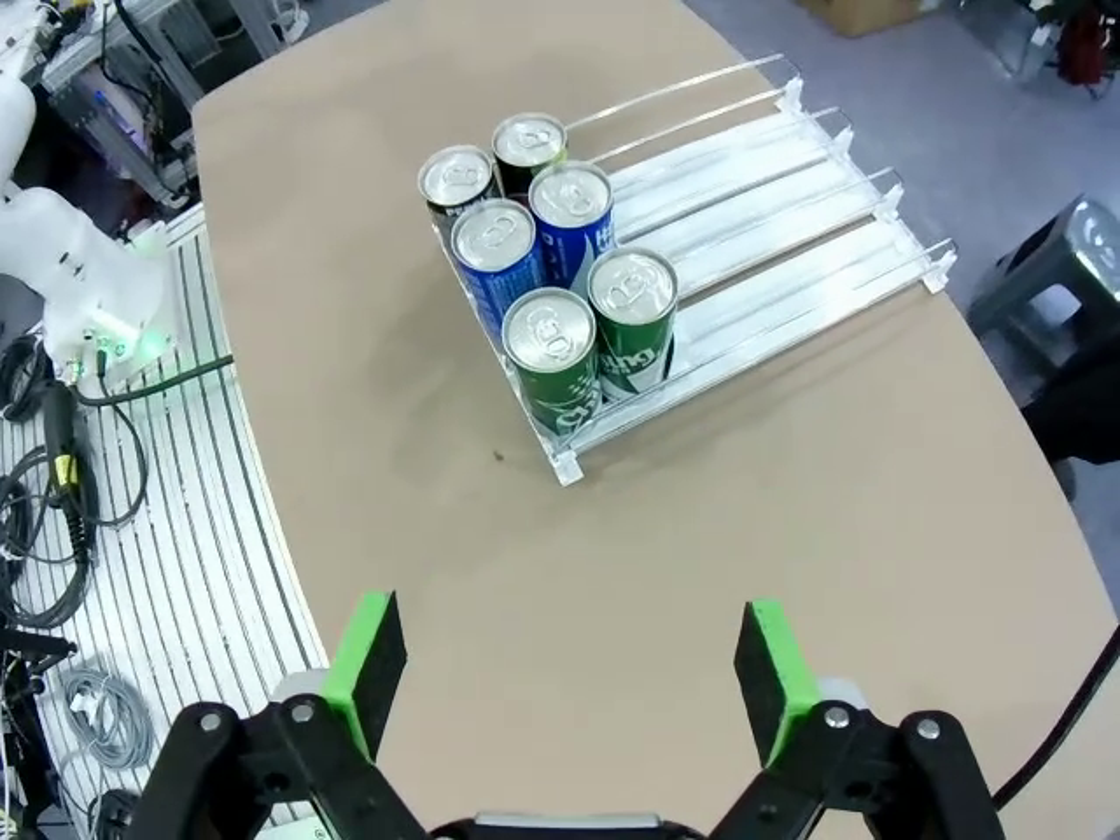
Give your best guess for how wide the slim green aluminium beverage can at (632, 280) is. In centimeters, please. 4.4 cm
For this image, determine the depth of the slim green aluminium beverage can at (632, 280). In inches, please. 13.7 in
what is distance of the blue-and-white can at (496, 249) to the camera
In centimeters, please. 36.1 cm
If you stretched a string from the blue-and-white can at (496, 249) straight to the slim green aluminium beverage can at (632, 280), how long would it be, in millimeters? 83 mm
